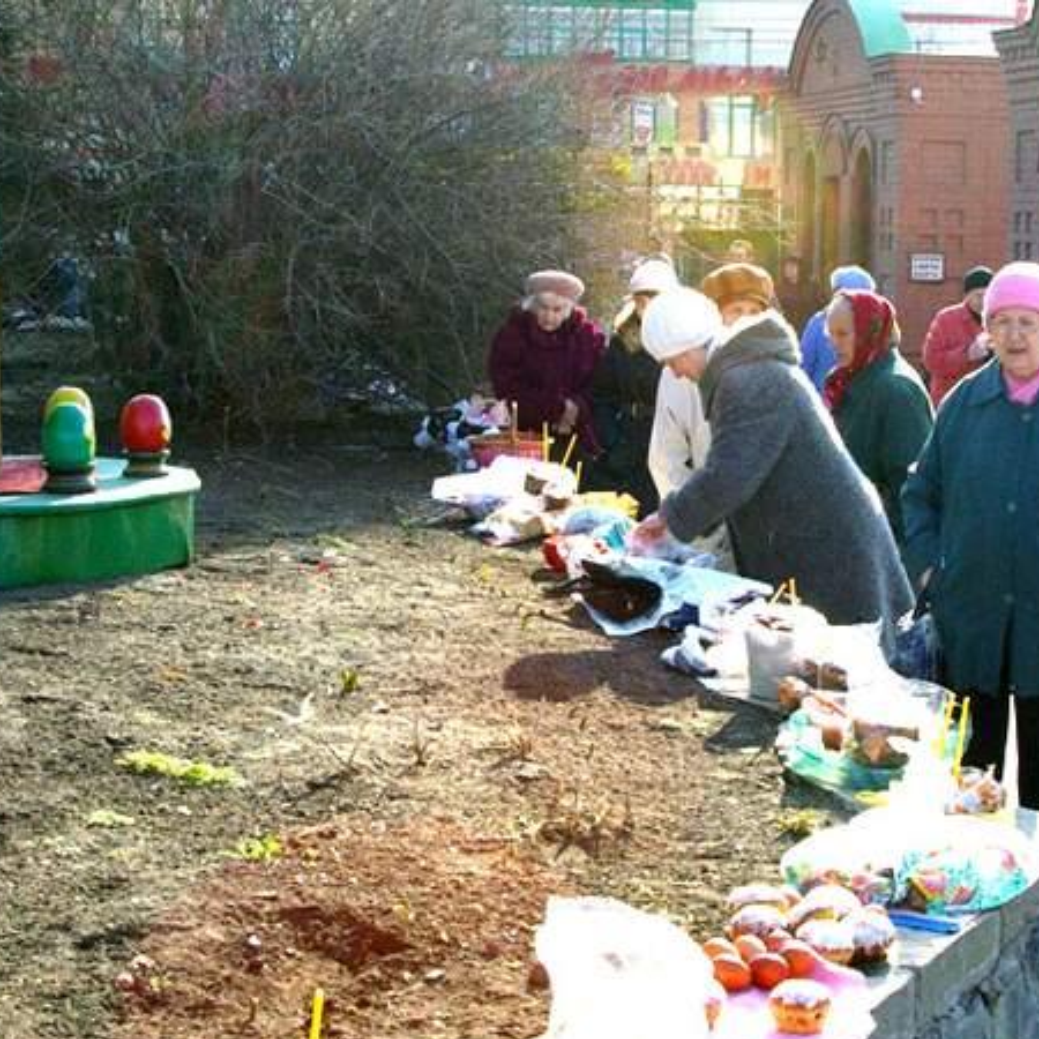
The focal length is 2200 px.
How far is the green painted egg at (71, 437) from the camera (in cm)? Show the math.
Edges: (68, 403), (68, 472)
Real size ≈ 26.3 cm
Apparent size = 472 - 403 = 69 px
Depth = focal length × real size / apparent size = 2200 × 26.3 / 69 = 838.6 cm
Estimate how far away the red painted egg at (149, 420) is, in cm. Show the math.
Edges: (145, 393), (145, 454)
Real size ≈ 25.2 cm
Apparent size = 454 - 393 = 61 px
Depth = focal length × real size / apparent size = 2200 × 25.2 / 61 = 908.9 cm
